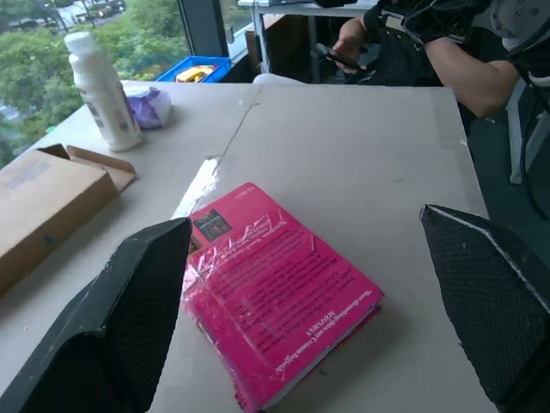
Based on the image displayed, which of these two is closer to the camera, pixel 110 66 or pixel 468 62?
pixel 110 66

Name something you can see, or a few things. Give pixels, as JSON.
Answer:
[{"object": "table", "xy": [378, 155]}]

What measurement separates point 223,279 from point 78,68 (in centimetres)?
35.6

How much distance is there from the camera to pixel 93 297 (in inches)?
2.41

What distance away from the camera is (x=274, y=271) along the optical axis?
1.025 feet

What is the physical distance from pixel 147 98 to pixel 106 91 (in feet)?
0.328

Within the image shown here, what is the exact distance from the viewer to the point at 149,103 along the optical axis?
22.09 inches

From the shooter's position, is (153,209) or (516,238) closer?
(516,238)

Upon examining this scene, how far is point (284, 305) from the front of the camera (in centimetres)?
28.4

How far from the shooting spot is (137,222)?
0.428 meters

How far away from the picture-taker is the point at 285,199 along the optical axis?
428 mm

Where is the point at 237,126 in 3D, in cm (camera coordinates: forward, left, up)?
(58.7, 6.5, 14.2)

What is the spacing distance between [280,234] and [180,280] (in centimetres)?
26.1

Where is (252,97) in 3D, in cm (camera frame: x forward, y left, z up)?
(66.5, 4.5, 21.7)

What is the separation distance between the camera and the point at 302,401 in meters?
0.248

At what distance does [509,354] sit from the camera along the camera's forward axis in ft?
0.209

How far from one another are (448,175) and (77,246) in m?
0.470

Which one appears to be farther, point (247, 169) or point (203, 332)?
point (247, 169)
